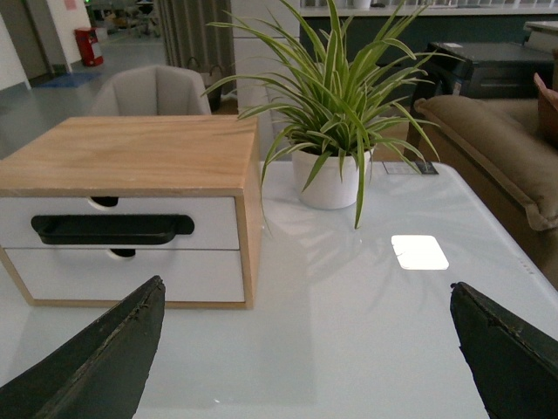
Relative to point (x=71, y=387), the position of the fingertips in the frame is higher.
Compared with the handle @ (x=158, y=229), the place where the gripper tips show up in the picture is lower.
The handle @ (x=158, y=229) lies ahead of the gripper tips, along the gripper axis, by 26.9cm.
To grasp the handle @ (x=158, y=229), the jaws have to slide left.
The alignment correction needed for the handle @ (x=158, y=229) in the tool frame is 15.2cm left and 15.1cm down.
